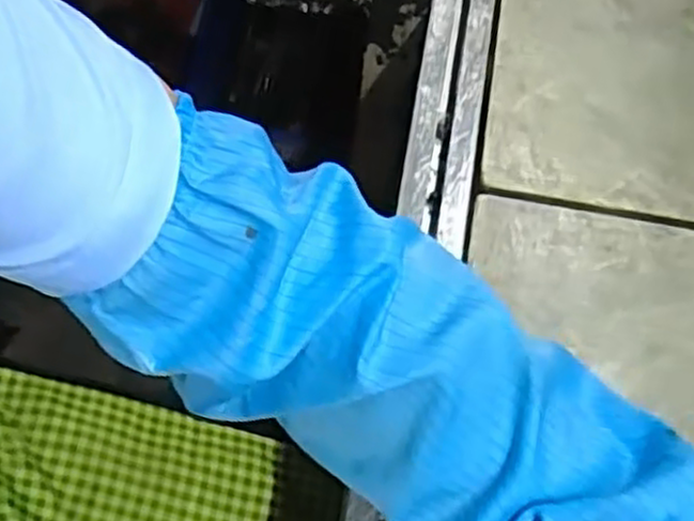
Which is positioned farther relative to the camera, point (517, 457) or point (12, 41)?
point (517, 457)

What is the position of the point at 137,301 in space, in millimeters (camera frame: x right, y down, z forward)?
(-74, 14, 279)

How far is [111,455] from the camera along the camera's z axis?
1.698ft

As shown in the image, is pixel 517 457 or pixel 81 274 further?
pixel 517 457

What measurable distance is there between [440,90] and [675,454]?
0.256 metres

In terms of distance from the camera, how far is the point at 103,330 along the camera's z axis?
291 mm

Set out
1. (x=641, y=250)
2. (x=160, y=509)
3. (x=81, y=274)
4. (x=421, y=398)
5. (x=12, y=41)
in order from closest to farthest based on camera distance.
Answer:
(x=12, y=41), (x=81, y=274), (x=421, y=398), (x=641, y=250), (x=160, y=509)

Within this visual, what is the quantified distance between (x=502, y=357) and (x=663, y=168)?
0.229 meters

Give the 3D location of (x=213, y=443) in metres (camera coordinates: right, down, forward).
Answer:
(-0.092, 0.123, 0.552)

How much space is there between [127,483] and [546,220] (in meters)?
0.304

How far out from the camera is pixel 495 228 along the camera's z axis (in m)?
0.454

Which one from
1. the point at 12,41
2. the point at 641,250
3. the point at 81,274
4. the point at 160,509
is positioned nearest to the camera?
the point at 12,41

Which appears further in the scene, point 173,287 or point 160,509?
point 160,509

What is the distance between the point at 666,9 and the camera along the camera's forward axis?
507mm

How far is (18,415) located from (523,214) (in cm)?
34.0

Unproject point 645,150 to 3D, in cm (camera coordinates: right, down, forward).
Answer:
(17.4, -6.6, 48.0)

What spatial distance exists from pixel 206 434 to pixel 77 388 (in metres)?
0.093

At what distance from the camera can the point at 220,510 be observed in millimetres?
532

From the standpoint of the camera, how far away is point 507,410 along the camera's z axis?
30.9 cm

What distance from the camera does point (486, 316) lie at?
31.3 centimetres

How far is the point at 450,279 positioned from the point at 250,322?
0.288 feet

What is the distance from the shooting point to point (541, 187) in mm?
467

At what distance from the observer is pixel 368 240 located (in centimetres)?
30.2
